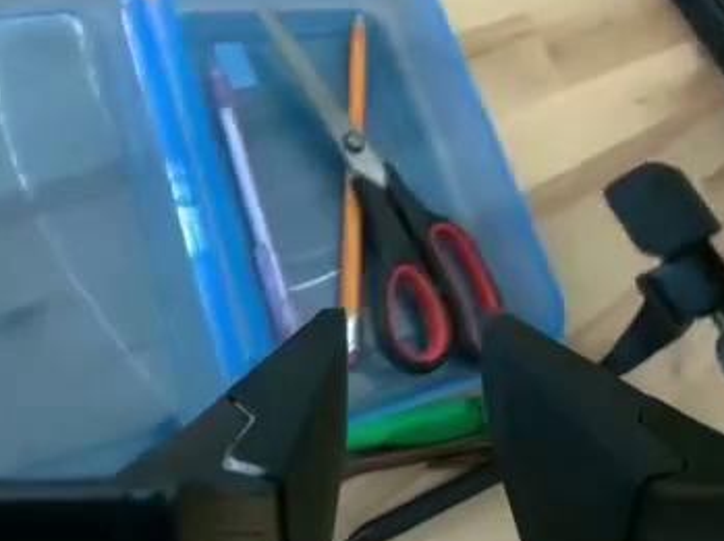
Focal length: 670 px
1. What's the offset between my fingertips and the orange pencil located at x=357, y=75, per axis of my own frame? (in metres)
0.009 metres left, 0.008 metres up and 0.260 metres forward in the hand's frame.
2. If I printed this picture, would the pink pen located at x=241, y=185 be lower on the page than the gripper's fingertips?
No.
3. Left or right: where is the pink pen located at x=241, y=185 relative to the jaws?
Looks like left.
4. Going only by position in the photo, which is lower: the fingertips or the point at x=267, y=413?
The point at x=267, y=413 is lower in the photo.
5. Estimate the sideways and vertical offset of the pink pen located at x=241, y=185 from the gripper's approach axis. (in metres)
The in-plane displacement from the gripper axis to the pink pen located at x=241, y=185 amounts to 0.062 metres left and 0.033 metres down.
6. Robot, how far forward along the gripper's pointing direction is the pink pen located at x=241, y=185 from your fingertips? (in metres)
Looks like 0.196 metres.
